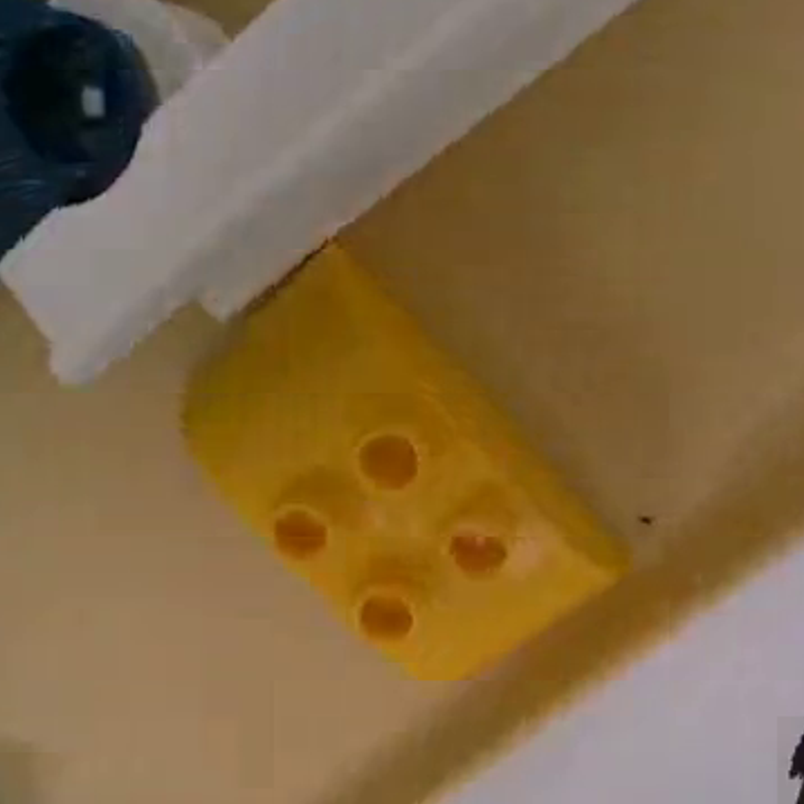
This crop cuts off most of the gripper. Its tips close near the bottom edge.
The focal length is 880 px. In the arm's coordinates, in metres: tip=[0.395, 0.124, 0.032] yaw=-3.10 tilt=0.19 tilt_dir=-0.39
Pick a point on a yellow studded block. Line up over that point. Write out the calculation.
Yellow studded block: at (349, 441)
Going straight down, the gripper lands at: (405, 645)
Gap right in the image ≈ -0.008 m
Gap up in the image ≈ 0.029 m
Image right, in the arm's axes = (cos(yaw), sin(yaw)) = (cos(-3.10), sin(-3.10)) = (-0.999, -0.042)
Image up, in the arm's axes = (-sin(yaw), cos(yaw)) = (0.042, -0.999)
Move = gap right · image right + gap up · image up = -0.008 · (-0.999, -0.042) + 0.029 · (0.042, -0.999) = (0.009, -0.029) m
Target = tip + move = (0.395, 0.124) + (0.009, -0.029) = (0.404, 0.095) m
Length of the move = √(0.009² + (-0.029)²) = 0.030 m
Lined up to begin with (within 0.02 m)? 0.030 ≥ 0.02, so no
